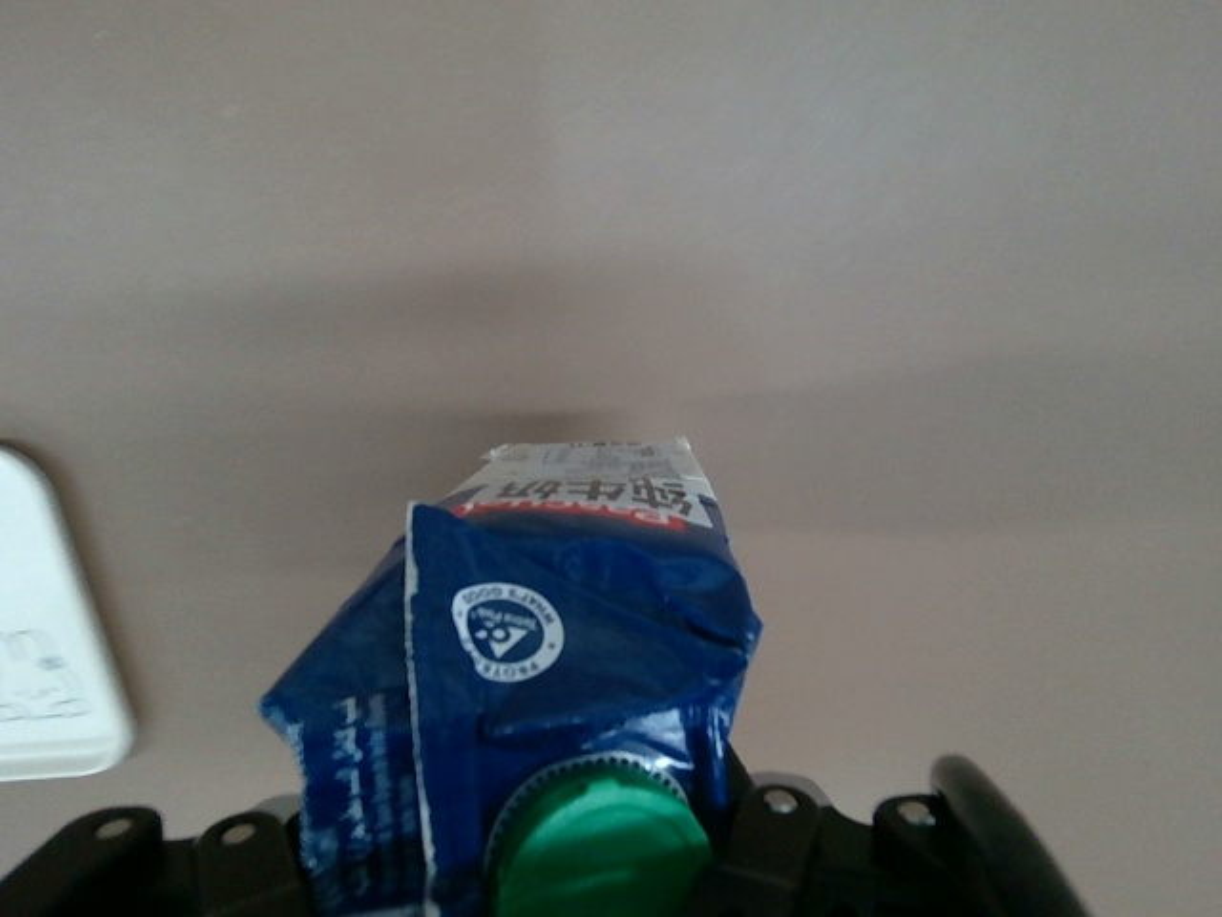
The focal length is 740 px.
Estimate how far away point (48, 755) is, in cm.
46.3
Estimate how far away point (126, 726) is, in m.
0.46
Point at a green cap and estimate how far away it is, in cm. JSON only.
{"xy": [604, 841], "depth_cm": 9.7}
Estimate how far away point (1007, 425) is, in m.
0.39
